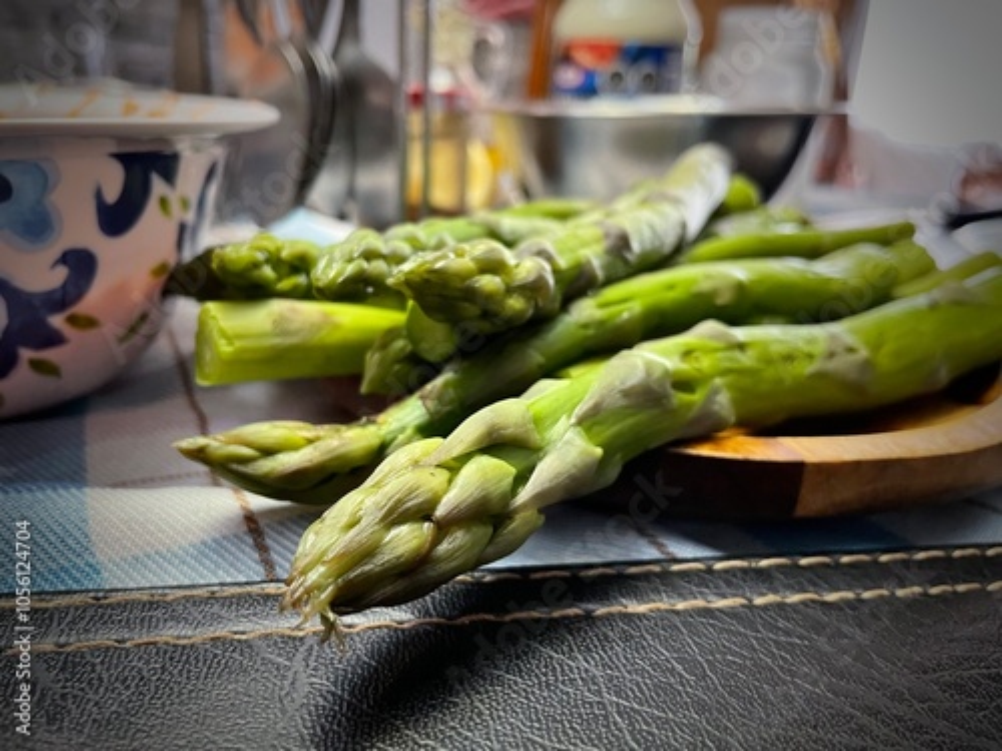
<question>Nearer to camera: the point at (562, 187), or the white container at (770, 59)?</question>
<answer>point at (562, 187)</answer>
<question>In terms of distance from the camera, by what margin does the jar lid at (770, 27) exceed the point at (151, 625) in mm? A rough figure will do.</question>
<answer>448</answer>
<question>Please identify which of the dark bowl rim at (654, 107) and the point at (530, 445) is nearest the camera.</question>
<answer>point at (530, 445)</answer>
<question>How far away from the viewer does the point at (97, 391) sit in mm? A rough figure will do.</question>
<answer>522</answer>
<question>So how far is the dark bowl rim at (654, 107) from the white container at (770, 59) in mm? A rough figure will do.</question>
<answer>136</answer>
